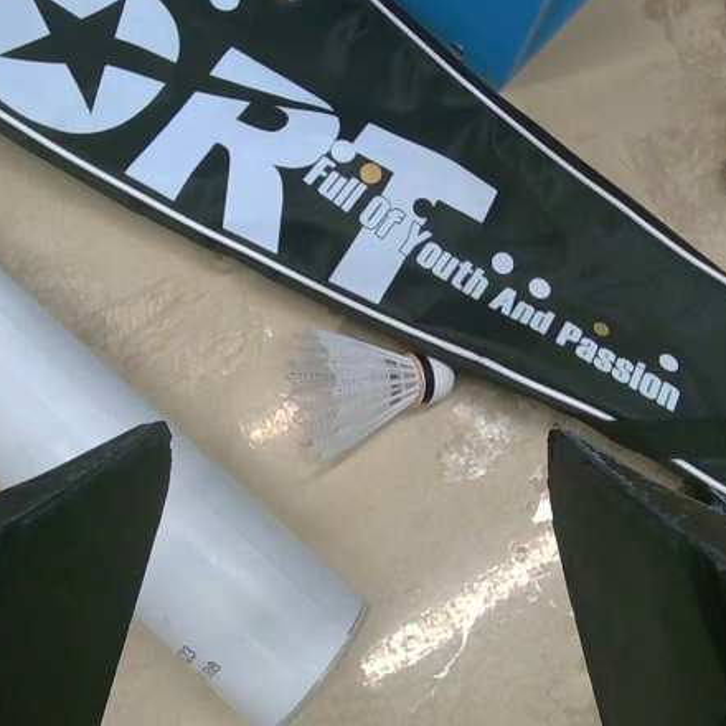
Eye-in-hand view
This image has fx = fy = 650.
Query: The long white tube near (240,598) — depth?
(A) 0.133 meters
(B) 0.241 meters
Result: B
Query: Is the long white tube near (240,598) right of the gripper or left of it?
(A) left
(B) right
Result: A
Query: how far in front of the tool tip is the white shuttlecock near (353,386), along the approach
(A) 0.191 meters
(B) 0.090 meters
Result: B
Query: What lateral correction lines the TCP up with the white shuttlecock near (353,386) (meters)?
Result: 0.008 meters left
